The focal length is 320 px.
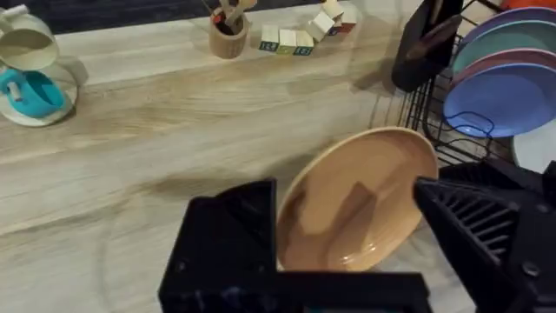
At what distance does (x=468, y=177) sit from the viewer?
0.341 meters

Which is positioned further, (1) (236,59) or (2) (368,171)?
(1) (236,59)

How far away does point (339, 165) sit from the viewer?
283mm

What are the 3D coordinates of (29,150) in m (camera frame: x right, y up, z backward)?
(-0.343, 0.012, -0.440)

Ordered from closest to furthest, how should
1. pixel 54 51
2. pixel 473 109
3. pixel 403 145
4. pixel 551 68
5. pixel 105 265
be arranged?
pixel 403 145
pixel 54 51
pixel 105 265
pixel 551 68
pixel 473 109

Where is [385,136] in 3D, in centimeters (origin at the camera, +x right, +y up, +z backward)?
(9.7, 2.1, -28.0)

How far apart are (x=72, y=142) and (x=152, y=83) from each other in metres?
0.144

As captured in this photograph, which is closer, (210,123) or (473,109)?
(210,123)

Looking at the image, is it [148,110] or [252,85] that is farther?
[252,85]

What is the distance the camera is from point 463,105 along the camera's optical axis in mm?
577

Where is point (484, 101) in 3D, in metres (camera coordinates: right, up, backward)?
(0.372, 0.104, -0.563)

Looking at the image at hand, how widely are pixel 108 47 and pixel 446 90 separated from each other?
0.611 metres

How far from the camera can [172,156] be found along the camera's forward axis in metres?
0.483

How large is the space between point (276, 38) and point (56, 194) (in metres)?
0.406

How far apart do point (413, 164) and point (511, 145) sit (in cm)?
47.7

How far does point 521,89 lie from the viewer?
52.6 centimetres

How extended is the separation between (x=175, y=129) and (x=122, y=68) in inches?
4.96

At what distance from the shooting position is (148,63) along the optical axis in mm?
503

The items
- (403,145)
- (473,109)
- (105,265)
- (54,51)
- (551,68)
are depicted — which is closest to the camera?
(403,145)

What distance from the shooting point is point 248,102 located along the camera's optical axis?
1.737ft

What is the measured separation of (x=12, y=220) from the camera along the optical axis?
419 millimetres

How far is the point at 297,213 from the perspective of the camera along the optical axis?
0.285 m

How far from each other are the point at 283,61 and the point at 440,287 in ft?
1.563
